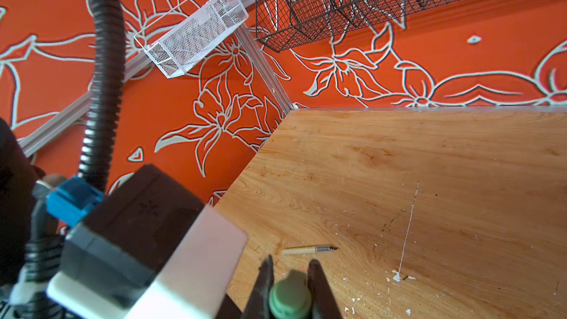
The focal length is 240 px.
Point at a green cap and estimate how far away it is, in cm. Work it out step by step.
Position in the image: (290, 293)
Edges: (269, 296), (311, 296)
Apparent span = 311 − 269 = 42 px
Real span ≈ 1.2 cm
Depth = focal length × real span ÷ apparent span = 240 × 1.2 ÷ 42 = 6.9 cm
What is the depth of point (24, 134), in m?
0.509
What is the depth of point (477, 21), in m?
0.430
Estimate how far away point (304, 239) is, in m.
0.505
